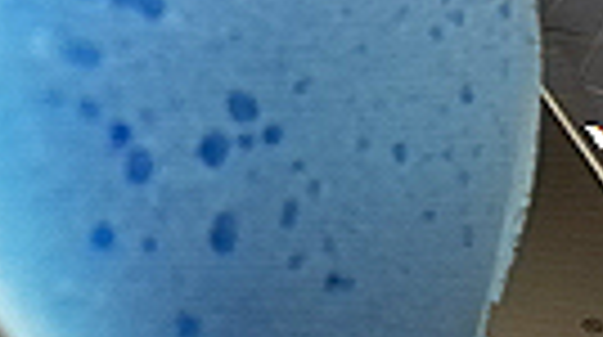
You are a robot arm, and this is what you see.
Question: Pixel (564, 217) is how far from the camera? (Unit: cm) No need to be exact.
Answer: Approximately 24 centimeters.

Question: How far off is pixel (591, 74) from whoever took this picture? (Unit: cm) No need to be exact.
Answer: About 46 centimeters from the camera.

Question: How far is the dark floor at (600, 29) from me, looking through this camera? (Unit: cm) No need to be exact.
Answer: I'd estimate 45 centimeters.

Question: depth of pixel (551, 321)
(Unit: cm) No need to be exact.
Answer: Somewhere near 25 centimeters.

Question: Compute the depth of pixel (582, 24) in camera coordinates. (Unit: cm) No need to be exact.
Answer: The depth is 45 centimeters.

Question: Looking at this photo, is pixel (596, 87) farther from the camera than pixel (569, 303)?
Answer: yes

